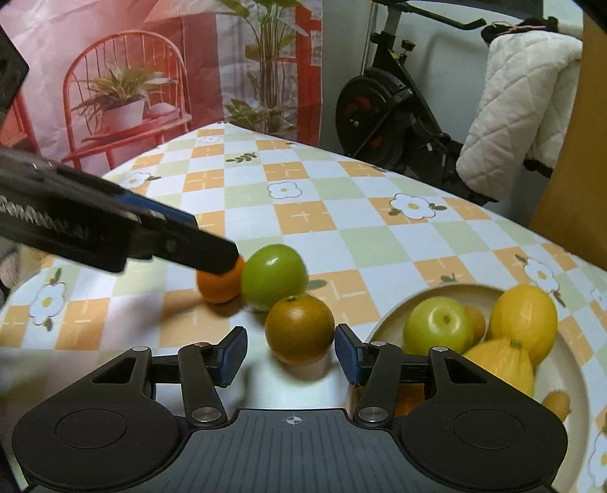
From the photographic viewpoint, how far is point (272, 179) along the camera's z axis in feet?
1.141

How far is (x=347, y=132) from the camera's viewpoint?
1216mm

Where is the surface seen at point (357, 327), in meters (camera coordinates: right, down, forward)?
(0.046, 0.044, 0.195)

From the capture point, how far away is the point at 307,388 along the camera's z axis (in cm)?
16.4

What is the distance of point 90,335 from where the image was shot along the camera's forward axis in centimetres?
18.4

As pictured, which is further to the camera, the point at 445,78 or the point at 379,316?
the point at 445,78

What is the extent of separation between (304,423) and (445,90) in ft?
4.503

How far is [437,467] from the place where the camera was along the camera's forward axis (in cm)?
3.6

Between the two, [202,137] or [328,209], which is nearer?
[328,209]

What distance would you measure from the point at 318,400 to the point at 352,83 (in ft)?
4.206

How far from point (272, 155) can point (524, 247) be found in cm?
37.3

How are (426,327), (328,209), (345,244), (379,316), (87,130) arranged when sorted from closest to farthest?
(426,327)
(379,316)
(345,244)
(328,209)
(87,130)

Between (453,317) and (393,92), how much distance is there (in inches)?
41.41

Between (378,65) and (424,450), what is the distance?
4.088 ft

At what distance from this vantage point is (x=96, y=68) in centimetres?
52.2

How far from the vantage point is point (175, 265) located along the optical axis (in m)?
0.241

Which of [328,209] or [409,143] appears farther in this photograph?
[409,143]

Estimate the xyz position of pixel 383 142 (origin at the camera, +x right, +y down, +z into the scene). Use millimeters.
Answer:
(378, -513, 1054)

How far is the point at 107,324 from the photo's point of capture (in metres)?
0.194

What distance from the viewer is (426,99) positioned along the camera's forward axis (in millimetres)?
1045

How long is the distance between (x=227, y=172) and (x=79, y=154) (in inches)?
27.70

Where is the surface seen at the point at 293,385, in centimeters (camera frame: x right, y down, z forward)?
(0.0, 7.5, 16.5)

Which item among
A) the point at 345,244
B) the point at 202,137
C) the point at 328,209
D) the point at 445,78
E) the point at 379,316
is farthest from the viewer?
the point at 445,78
